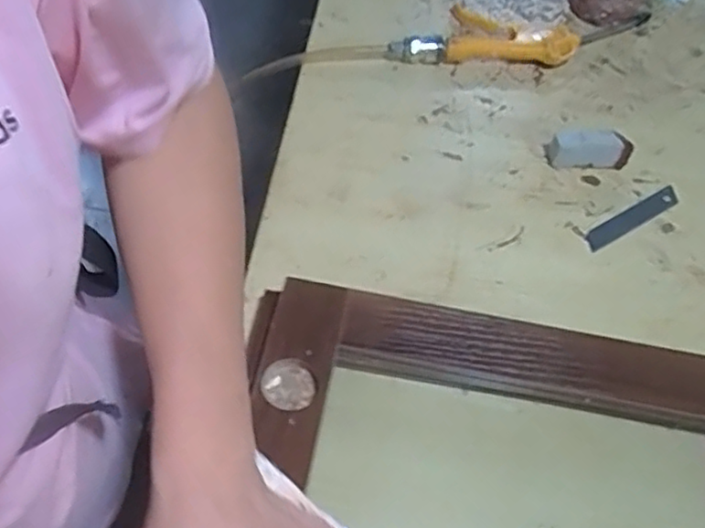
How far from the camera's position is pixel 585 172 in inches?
23.00

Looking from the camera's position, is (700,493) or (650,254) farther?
(650,254)

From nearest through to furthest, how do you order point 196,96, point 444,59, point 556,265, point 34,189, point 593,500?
point 34,189 → point 196,96 → point 593,500 → point 556,265 → point 444,59

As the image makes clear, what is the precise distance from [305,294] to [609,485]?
22.6 centimetres

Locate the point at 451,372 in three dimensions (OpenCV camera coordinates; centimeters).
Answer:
(6.4, 7.1, 43.8)

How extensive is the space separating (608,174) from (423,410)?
0.914 ft

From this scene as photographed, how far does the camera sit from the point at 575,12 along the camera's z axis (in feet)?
2.35

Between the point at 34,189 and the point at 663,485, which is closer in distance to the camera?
the point at 34,189

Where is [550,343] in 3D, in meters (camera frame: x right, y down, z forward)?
(0.130, 0.053, 0.446)

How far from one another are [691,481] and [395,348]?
19.7 centimetres

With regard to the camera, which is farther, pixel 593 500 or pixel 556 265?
pixel 556 265

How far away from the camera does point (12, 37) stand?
23.5 cm

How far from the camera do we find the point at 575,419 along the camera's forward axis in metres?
0.44

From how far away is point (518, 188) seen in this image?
0.57 m

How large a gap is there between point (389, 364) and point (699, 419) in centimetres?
19.5

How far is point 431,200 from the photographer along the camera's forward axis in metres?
0.55

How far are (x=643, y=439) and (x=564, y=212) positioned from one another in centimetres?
19.9

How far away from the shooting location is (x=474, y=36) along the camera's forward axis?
0.67m

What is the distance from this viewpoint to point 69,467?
13.49 inches

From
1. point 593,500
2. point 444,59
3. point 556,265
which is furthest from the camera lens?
point 444,59

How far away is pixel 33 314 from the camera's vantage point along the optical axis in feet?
0.85

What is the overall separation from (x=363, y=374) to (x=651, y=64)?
17.49 inches

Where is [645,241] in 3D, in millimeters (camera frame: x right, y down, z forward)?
(228, -17, 540)
